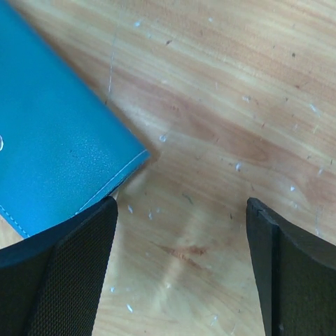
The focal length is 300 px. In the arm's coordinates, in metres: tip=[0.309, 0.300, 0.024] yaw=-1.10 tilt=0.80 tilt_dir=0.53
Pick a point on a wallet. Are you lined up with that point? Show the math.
Wallet: at (19, 119)
Spot straight below the gripper: (182, 204)
Offset right in the picture ~ -0.075 m
Offset up in the picture ~ 0.042 m
Picture right, in the arm's axes = (cos(yaw), sin(yaw)) = (cos(-1.10), sin(-1.10)) = (0.454, -0.891)
Picture up, in the arm's axes = (-sin(yaw), cos(yaw)) = (0.891, 0.454)
Move = offset right * picture right + offset up * picture up = -0.075 * (0.454, -0.891) + 0.042 * (0.891, 0.454) = (0.003, 0.086) m
New position = tip + move = (0.309, 0.300) + (0.003, 0.086) = (0.312, 0.386) m
Length of the move = sqrt(0.003**2 + 0.086**2) = 0.086 m
Lined up (within 0.02 m)? 0.086 >= 0.02, so no
